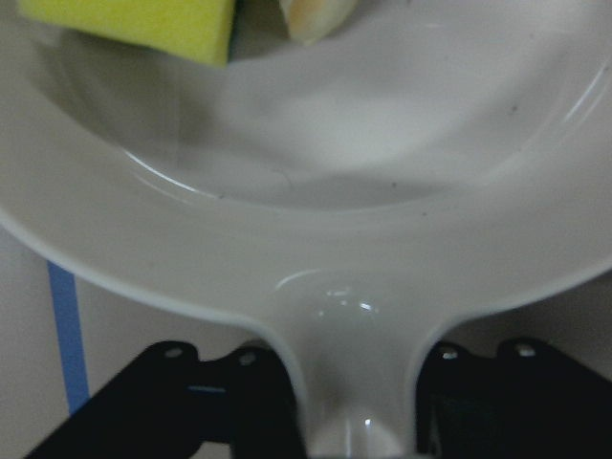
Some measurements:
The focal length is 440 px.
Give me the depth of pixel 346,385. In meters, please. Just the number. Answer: 0.11
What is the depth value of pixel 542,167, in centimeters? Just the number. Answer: 14
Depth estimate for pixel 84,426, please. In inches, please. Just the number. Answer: 3
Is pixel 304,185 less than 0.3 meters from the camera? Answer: Yep.
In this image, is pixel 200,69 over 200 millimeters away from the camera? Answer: Nope.
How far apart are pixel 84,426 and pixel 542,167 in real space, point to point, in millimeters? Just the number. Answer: 139
